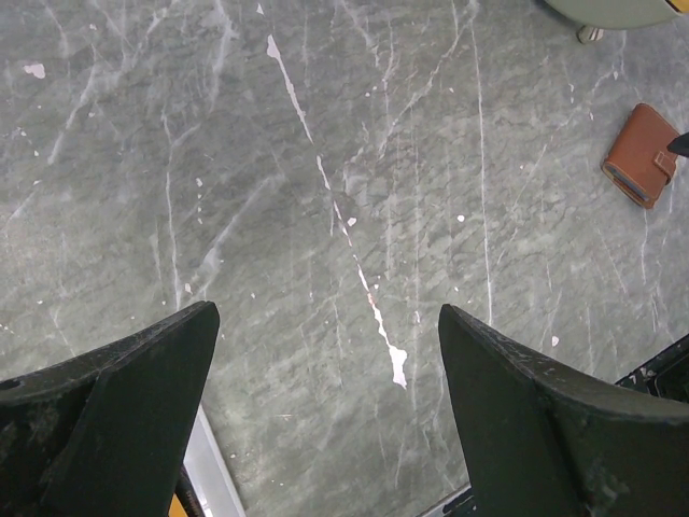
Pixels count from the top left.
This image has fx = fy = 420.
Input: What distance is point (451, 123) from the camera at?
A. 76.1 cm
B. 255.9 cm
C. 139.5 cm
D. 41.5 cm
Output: D. 41.5 cm
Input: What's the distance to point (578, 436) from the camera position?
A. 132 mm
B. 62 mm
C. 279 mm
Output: B. 62 mm
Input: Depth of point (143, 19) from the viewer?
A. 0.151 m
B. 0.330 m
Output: B. 0.330 m
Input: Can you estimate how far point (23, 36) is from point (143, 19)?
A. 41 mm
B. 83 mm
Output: B. 83 mm
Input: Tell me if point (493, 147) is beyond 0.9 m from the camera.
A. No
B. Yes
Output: A. No
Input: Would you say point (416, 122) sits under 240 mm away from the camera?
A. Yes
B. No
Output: B. No
